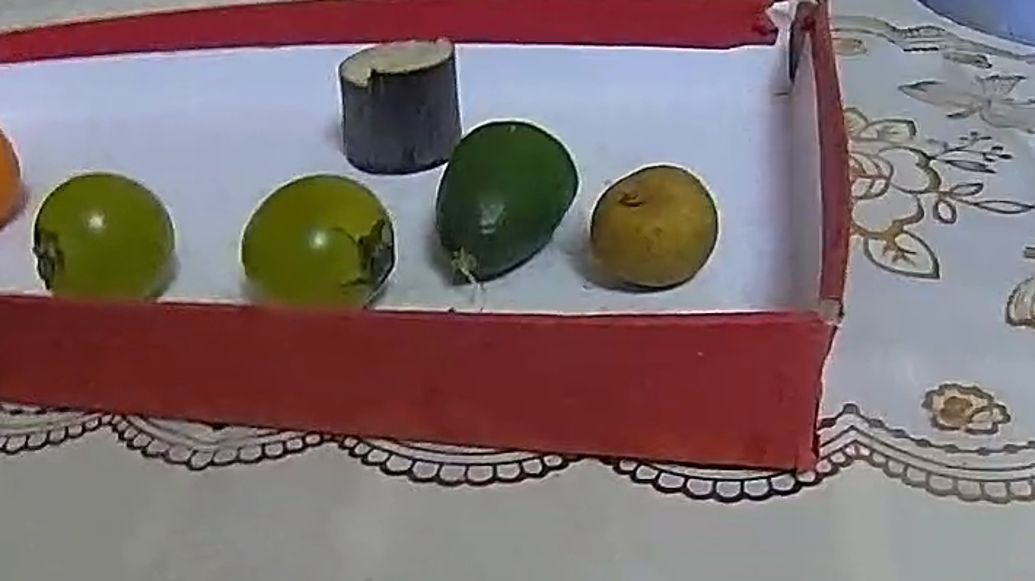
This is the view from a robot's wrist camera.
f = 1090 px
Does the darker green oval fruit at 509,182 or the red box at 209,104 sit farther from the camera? the red box
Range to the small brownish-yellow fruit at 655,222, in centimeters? approximately 23.6 centimeters
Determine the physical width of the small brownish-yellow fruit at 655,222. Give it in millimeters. approximately 28 millimeters
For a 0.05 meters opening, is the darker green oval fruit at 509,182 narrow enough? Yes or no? yes
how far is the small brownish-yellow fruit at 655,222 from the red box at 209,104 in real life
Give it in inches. approximately 7.8 inches
